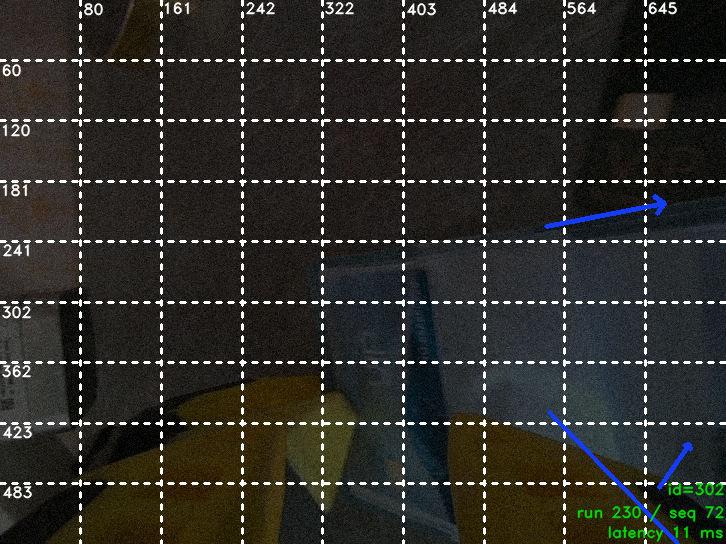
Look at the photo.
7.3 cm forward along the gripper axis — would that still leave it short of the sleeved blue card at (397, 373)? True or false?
false
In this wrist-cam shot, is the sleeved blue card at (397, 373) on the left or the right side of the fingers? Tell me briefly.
Easy: right.
